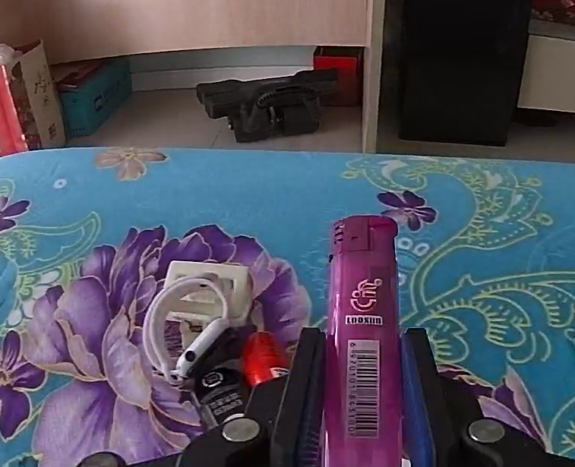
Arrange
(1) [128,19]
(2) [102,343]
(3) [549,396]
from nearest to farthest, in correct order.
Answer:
(3) [549,396]
(2) [102,343]
(1) [128,19]

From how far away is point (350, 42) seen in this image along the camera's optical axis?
1305 millimetres

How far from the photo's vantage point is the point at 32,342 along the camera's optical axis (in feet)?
0.868

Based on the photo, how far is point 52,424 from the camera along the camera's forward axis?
225mm

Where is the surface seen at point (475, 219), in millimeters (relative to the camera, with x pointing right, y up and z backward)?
(139, 10, -327)

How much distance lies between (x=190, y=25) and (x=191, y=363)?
133.2cm

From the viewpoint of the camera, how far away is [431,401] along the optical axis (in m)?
0.083

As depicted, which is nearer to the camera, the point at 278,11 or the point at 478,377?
the point at 478,377

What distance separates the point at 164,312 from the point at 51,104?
4.214ft

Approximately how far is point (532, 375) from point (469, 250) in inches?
4.07

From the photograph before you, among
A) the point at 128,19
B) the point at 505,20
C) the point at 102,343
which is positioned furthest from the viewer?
the point at 128,19

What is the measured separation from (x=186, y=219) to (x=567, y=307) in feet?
0.928

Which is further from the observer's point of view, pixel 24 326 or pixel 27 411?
pixel 24 326

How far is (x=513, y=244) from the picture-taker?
0.306 m

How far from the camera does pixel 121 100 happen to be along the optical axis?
159.2 cm

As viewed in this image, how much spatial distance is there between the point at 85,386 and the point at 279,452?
215 mm

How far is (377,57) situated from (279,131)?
0.445 meters

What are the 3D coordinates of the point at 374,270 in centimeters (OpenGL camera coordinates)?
(2.5, -1.1, -13.0)

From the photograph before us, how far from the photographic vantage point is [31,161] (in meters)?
0.444

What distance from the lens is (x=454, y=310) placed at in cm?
27.2

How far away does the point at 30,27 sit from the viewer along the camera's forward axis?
4.432ft

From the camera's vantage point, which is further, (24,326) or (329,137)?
(329,137)

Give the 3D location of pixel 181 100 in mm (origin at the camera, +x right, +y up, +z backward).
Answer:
(-379, 459, -1565)
